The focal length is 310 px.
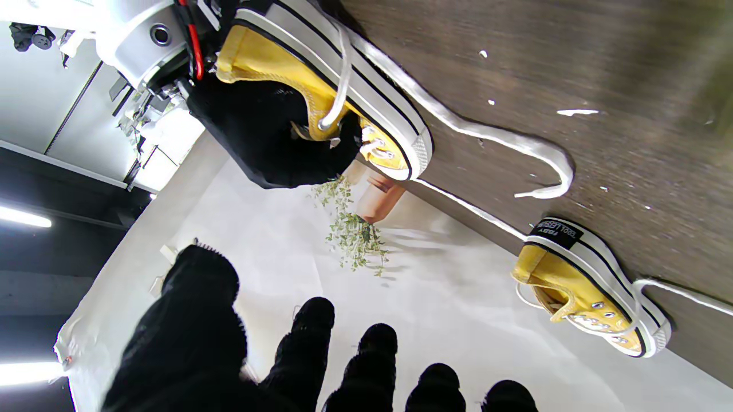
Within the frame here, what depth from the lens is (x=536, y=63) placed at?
0.460 feet

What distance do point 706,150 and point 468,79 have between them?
0.11 metres

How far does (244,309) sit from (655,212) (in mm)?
750

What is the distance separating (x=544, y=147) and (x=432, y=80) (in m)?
0.09

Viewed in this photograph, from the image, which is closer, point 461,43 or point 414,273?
point 461,43

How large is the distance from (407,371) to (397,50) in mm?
497

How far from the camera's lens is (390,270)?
0.61m

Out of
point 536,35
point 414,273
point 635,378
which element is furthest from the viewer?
point 414,273

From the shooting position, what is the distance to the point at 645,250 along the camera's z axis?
0.721 feet

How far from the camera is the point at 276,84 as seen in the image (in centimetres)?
23.1

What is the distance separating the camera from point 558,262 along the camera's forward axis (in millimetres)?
250

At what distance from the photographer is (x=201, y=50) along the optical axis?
0.684 feet

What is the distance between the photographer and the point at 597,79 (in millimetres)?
126

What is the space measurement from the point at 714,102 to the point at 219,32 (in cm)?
25.6

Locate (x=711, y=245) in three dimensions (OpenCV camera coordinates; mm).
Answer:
(196, 12, 168)

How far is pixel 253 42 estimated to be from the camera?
195 mm

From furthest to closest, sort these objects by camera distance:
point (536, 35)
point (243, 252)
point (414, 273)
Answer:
point (243, 252) → point (414, 273) → point (536, 35)

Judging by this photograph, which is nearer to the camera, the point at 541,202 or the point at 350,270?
the point at 541,202

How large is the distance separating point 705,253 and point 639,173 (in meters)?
0.07

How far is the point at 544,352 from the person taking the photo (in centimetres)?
44.9

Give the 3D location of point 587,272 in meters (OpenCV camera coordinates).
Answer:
(0.186, 0.040, 0.248)

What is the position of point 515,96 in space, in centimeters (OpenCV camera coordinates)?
(8.8, -6.9, 17.1)
